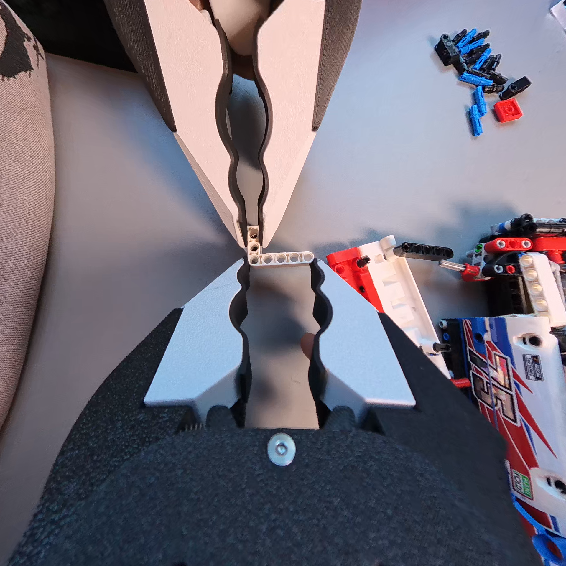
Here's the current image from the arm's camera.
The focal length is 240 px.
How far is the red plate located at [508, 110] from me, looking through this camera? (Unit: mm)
~188 millimetres
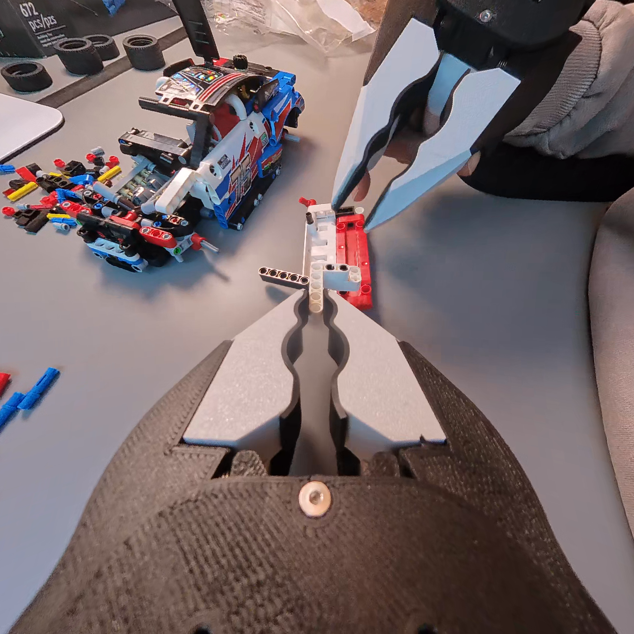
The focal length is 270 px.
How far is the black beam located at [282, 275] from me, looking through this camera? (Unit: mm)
~186 millimetres
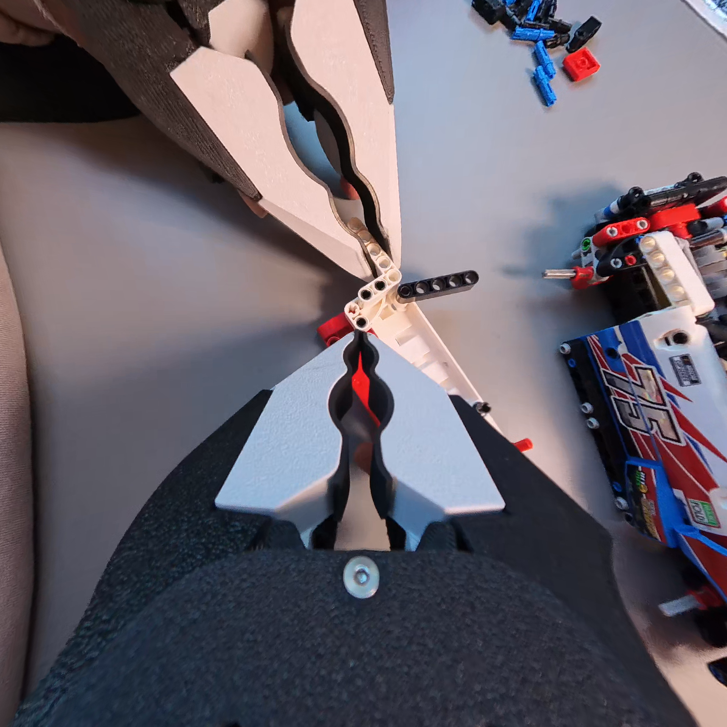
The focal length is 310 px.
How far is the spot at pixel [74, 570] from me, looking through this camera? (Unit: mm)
~142 millimetres
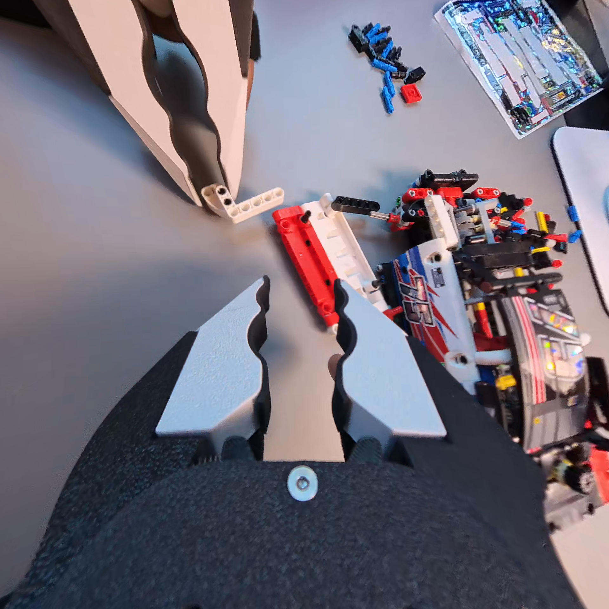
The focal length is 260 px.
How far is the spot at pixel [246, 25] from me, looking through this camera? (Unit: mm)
~123 millimetres
